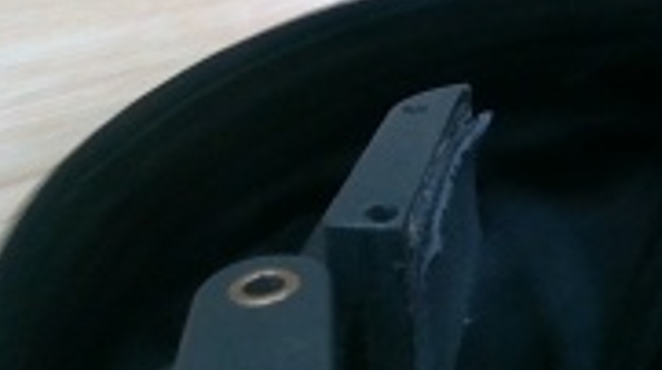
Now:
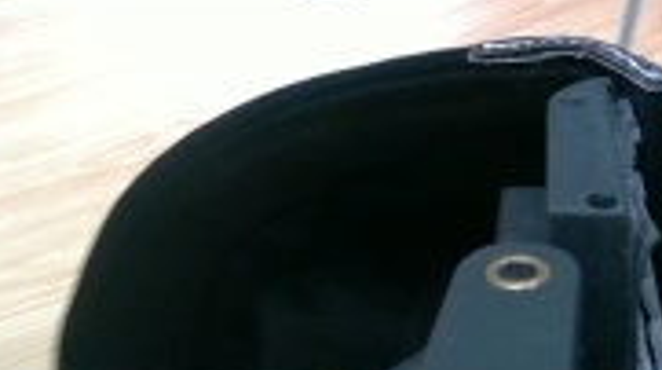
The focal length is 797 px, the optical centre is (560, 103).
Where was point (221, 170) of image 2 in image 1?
moved
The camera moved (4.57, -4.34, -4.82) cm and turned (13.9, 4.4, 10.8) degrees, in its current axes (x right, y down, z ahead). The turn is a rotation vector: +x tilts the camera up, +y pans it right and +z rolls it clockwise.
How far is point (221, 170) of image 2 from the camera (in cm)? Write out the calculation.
Match in image 1: it moved, so can't triangulate
Depth ~ 14.9 cm
